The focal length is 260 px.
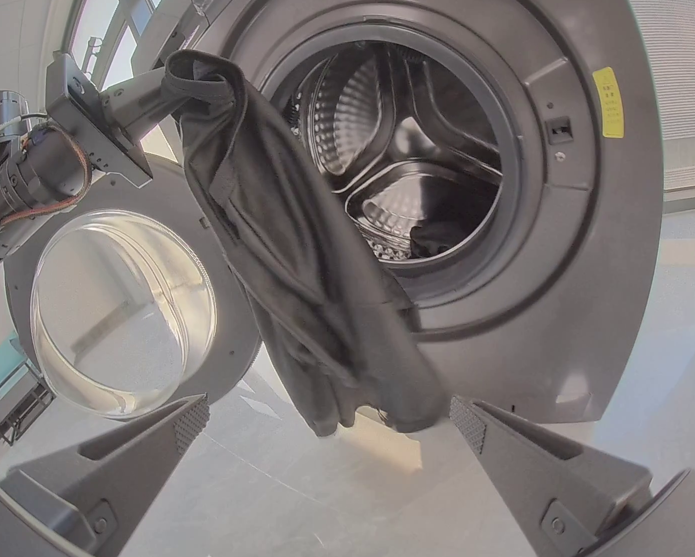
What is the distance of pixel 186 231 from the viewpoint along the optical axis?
31.2 centimetres

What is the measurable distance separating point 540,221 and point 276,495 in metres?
0.641

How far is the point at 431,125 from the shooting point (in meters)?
0.433

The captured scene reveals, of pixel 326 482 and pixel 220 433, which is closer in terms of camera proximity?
pixel 326 482

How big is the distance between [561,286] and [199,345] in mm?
471

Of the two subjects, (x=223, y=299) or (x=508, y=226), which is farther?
(x=223, y=299)

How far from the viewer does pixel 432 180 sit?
0.505 metres

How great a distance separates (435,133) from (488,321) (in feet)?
1.159

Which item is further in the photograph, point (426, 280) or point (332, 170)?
point (332, 170)

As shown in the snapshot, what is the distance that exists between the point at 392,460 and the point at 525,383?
282 millimetres

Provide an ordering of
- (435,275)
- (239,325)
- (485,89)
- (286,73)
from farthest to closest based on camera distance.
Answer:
1. (239,325)
2. (435,275)
3. (286,73)
4. (485,89)

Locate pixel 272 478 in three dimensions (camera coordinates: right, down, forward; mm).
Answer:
(-155, 444, 476)

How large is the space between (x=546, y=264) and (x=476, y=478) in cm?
36.9

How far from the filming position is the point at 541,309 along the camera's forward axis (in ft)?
0.833

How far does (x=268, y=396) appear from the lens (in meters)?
0.704

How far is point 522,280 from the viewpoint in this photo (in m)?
0.249

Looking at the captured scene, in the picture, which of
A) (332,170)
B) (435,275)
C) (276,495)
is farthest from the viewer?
(332,170)

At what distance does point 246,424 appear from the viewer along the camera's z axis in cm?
63.5

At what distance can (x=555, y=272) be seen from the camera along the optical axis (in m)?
0.225

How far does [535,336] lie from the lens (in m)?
0.276

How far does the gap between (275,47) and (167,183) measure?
0.218 m

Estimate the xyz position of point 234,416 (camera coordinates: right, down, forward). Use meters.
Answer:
(-0.323, 0.412, 0.671)

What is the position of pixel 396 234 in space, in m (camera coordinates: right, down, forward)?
(0.114, -0.101, 0.596)
